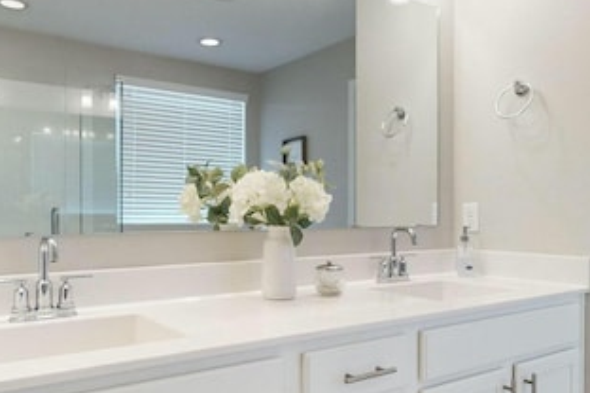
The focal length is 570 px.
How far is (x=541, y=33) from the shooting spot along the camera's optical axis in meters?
2.05

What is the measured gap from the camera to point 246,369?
3.77ft

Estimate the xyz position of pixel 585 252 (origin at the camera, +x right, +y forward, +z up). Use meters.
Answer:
(1.00, 1.89, -0.19)

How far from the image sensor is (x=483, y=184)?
2244mm

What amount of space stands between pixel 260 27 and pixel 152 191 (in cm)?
66

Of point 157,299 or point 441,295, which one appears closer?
point 157,299

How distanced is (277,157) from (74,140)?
63cm

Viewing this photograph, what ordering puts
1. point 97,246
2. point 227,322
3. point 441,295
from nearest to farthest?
point 227,322 → point 97,246 → point 441,295

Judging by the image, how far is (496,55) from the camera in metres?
2.21

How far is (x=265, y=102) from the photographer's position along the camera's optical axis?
1888 millimetres

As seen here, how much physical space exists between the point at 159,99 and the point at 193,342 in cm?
86

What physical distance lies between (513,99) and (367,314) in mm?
1195

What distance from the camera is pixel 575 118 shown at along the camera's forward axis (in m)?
1.93

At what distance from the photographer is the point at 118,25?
65.2 inches

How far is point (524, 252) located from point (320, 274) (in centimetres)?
83

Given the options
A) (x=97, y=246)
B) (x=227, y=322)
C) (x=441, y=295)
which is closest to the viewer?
(x=227, y=322)

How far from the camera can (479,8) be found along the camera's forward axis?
2.28 metres

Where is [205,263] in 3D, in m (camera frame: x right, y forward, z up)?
(-0.27, 1.76, -0.21)

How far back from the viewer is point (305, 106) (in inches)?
77.7

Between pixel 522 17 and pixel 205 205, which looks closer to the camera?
pixel 205 205

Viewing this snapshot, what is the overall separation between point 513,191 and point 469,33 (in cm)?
69

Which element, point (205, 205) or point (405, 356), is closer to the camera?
point (405, 356)

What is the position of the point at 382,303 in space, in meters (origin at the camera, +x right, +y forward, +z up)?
(0.25, 1.60, -0.31)
